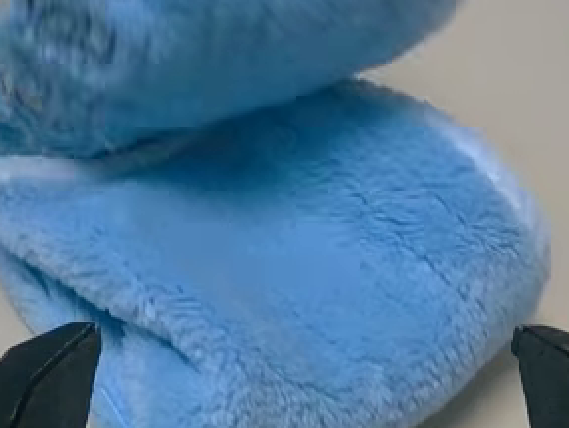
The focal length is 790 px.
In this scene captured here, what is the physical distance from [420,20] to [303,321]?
0.271 feet

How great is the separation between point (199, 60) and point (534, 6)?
0.235 m

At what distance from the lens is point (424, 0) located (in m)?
0.200

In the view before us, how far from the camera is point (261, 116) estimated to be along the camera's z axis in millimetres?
229

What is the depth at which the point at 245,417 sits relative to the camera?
15.8 cm

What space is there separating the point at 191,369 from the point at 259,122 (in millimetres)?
85

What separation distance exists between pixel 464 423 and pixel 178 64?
0.369 feet

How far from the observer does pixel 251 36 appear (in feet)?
0.627

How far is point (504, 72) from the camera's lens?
0.324 metres

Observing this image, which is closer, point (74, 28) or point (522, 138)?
point (74, 28)

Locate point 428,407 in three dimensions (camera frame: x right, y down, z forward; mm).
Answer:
(32, 44, 177)

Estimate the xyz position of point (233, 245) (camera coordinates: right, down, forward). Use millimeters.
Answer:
(-13, 8, 198)

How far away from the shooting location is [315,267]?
195mm

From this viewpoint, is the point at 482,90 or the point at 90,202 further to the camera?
the point at 482,90

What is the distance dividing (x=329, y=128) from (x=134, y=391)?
9.3 centimetres

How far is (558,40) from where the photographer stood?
0.354 m

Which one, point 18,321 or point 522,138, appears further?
point 522,138

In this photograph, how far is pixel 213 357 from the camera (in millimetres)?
166

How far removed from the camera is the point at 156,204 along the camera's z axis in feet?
0.669

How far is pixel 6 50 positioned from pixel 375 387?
0.122 meters

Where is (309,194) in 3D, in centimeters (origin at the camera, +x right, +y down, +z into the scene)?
(0.6, -0.5, 21.2)
